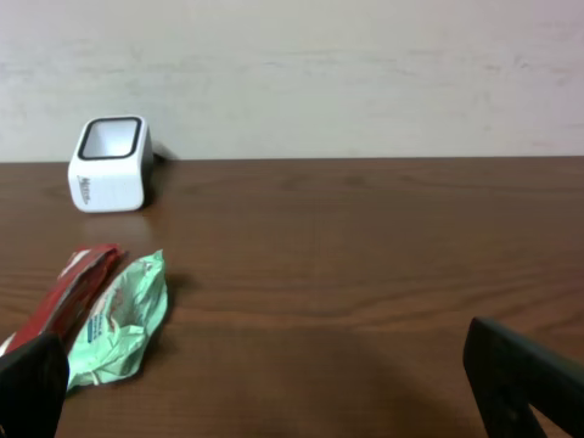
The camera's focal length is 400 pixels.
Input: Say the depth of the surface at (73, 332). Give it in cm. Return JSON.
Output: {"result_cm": 30.0}
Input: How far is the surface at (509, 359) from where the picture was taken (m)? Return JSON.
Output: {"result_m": 0.084}
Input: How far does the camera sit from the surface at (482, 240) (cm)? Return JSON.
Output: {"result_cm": 42.4}
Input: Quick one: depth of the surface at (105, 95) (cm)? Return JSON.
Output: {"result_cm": 55.4}
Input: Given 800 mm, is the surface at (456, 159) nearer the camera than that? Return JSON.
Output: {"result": true}
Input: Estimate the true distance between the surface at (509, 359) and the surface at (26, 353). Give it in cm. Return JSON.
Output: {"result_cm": 9.8}
